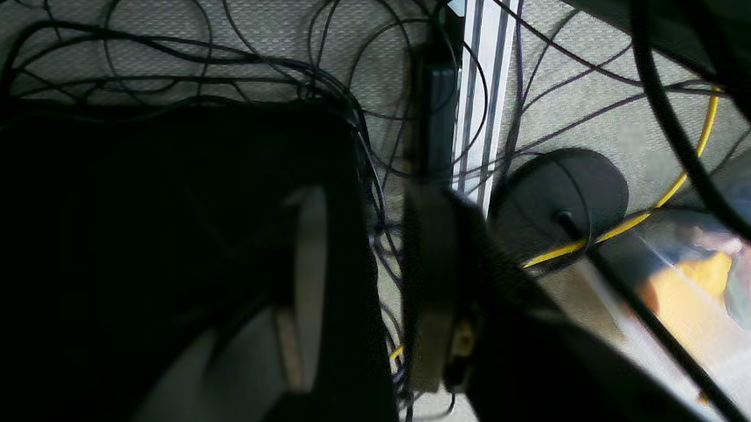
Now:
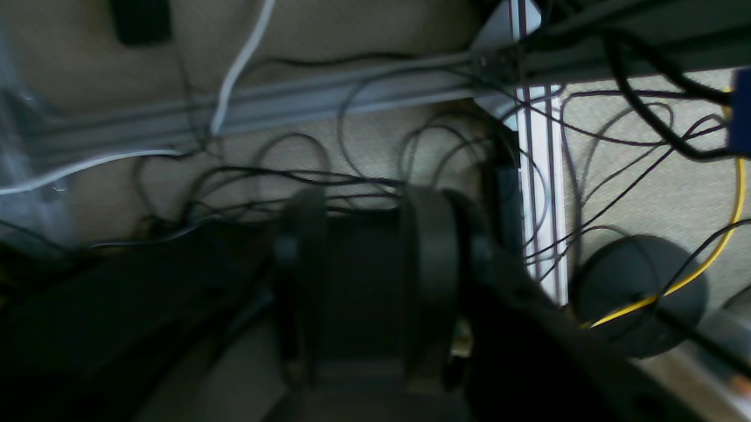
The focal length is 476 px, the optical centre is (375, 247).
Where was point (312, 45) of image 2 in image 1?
out of view
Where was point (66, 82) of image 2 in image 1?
out of view
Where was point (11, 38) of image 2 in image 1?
out of view
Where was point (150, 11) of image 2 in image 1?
out of view
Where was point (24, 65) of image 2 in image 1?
out of view
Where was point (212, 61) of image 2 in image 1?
out of view
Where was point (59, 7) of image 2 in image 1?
out of view
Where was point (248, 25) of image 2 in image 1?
out of view
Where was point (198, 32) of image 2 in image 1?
out of view
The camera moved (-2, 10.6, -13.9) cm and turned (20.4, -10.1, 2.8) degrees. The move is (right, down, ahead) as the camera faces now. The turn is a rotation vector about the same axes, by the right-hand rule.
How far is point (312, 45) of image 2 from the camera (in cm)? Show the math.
Same point in image 1: out of view, so can't triangulate
Depth by eye ~ 39.0 cm
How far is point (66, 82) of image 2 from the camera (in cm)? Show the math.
Same point in image 1: out of view, so can't triangulate
Depth by eye ~ 40.2 cm
